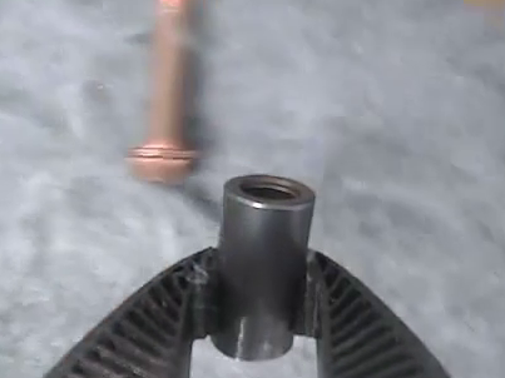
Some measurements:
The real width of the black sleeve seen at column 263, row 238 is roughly 0.018 m.
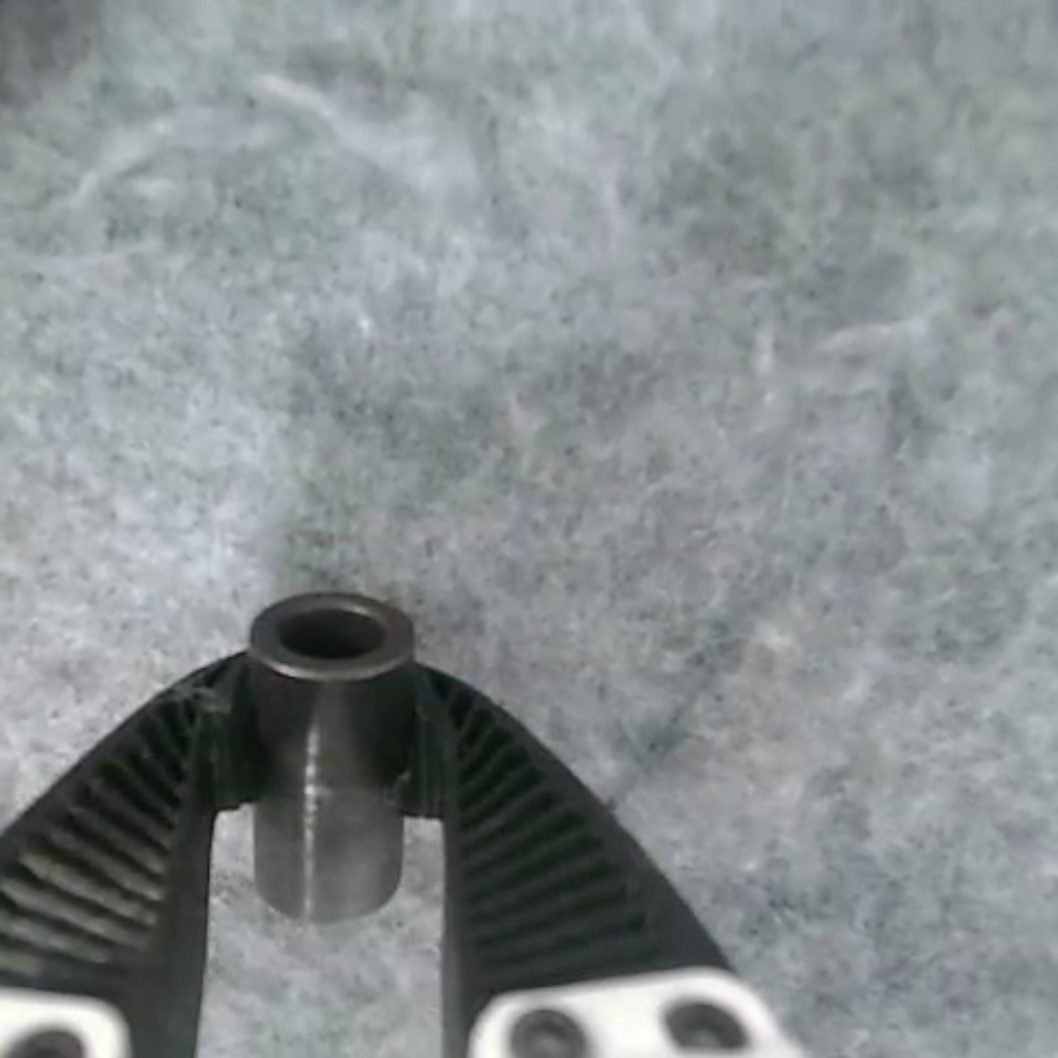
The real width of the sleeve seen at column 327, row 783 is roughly 0.017 m.
